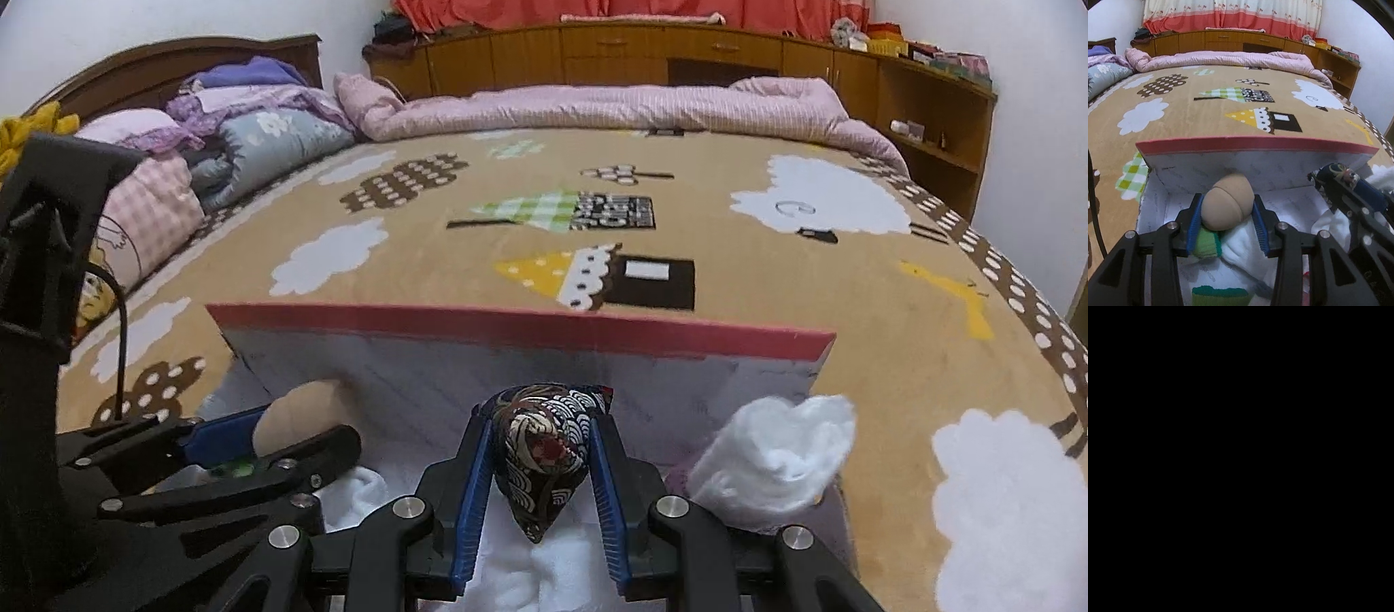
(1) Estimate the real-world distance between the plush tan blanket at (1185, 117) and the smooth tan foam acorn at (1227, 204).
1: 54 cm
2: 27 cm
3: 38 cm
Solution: 2
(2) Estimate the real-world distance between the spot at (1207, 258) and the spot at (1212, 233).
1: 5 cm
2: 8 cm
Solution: 1
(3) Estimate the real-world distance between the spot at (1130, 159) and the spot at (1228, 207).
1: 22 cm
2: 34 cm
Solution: 1
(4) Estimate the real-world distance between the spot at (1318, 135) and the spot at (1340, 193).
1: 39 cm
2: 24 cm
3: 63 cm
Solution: 2
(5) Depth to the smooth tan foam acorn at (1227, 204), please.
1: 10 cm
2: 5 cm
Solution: 1
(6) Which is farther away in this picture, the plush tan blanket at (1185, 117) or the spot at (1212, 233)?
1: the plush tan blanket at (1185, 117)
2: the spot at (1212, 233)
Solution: 1
